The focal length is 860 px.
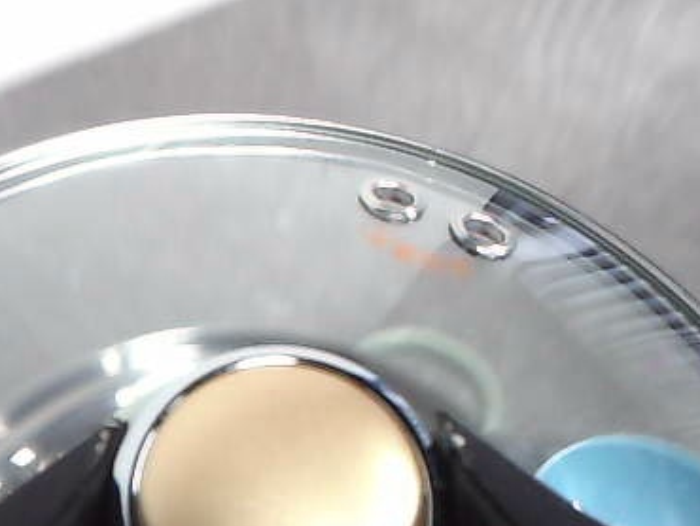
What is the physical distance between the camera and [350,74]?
76.1 centimetres

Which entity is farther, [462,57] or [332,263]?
[462,57]

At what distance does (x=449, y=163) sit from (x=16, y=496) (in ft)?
0.396

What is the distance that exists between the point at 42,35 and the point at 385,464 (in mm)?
703

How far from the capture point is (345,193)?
0.191 meters

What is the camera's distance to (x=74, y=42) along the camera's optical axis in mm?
748

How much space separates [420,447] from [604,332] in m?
0.085

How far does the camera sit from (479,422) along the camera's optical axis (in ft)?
0.626

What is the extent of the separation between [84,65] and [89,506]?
0.705 metres

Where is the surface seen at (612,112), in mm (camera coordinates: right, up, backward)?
(218, 126, -744)

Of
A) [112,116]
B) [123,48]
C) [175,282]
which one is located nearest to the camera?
[175,282]

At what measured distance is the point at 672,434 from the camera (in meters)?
0.171

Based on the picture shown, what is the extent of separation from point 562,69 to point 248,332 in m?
0.663

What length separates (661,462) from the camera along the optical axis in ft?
0.585

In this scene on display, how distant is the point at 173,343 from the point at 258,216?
33 mm

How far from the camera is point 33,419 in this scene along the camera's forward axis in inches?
6.62

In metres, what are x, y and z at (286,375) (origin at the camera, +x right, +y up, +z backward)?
(-0.008, -0.015, -0.111)

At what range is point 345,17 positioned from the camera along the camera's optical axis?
829 mm

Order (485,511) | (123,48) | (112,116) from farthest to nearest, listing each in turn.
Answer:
1. (123,48)
2. (112,116)
3. (485,511)

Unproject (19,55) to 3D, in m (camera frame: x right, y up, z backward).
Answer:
(-0.279, 0.176, -0.711)

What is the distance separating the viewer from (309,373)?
0.367ft

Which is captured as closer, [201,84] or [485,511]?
[485,511]
